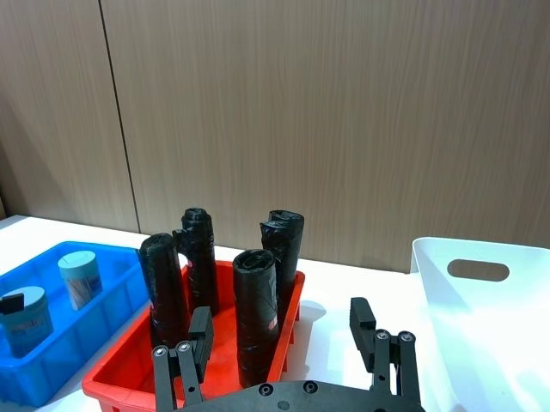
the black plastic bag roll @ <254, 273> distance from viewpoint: 31 centimetres
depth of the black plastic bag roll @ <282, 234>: 42 centimetres
